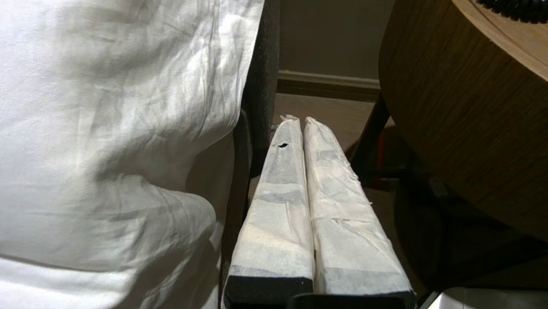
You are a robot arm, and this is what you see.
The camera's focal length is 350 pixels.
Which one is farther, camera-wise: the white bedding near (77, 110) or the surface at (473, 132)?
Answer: Of the two, the white bedding near (77, 110) and the surface at (473, 132), the farther is the surface at (473, 132).
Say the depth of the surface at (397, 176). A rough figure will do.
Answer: The depth of the surface at (397, 176) is 77 cm.
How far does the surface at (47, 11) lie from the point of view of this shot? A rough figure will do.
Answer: The range from the camera to the surface at (47, 11) is 16 cm.
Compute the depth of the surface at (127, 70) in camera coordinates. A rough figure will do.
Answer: From where the picture was taken, the surface at (127, 70) is about 19 cm away.
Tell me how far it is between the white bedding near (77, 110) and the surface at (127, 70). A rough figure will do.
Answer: Measured in 3D, the distance from the white bedding near (77, 110) to the surface at (127, 70) is 4 cm.
